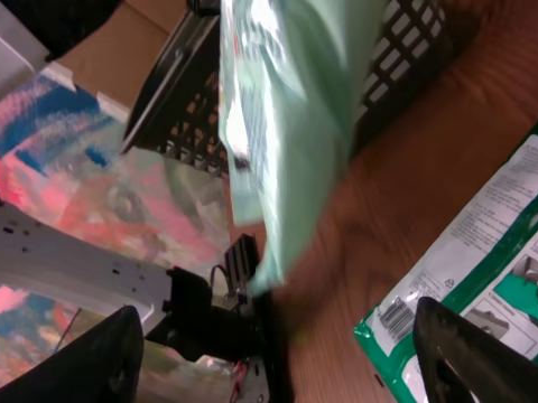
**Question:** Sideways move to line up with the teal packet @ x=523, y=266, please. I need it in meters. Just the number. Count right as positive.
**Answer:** 0.195

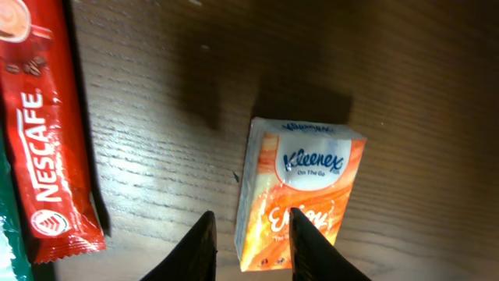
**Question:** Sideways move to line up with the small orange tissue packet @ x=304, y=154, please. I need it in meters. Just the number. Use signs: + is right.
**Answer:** 0.024

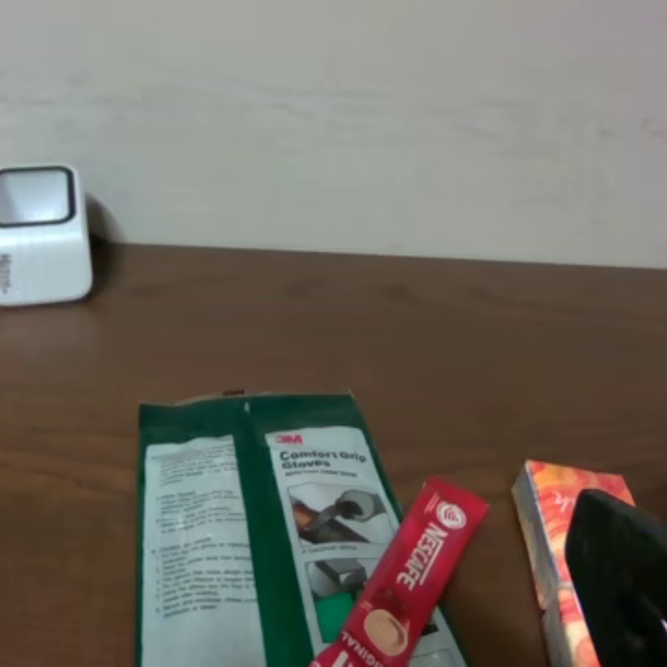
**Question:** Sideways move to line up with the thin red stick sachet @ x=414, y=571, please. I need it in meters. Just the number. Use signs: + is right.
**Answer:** 0.071

